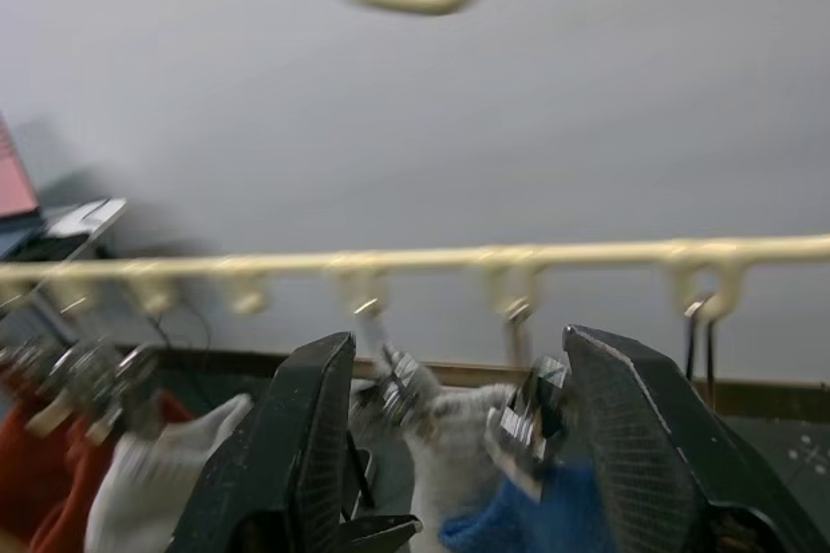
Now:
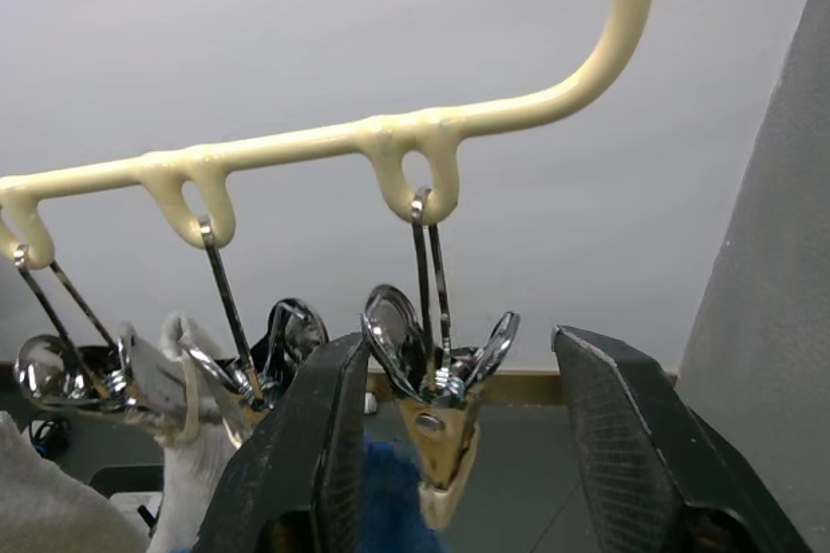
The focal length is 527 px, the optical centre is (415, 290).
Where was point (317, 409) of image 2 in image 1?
on the gripper
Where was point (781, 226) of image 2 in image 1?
out of view
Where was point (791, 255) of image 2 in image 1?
out of view
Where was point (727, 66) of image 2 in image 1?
out of view
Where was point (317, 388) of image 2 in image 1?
on the gripper
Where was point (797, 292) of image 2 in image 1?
out of view
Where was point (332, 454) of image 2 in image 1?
on the gripper
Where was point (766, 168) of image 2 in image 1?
out of view
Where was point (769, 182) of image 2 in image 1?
out of view
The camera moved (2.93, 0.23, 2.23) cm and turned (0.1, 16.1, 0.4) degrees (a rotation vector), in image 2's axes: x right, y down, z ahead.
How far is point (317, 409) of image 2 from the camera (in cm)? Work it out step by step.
In image 1: it moves with the camera, so can't triangulate
Depth by eye ≈ 7.5 cm
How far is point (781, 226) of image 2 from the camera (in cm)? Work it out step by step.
In image 1: out of view, so can't triangulate
Depth by eye ≈ 71.6 cm
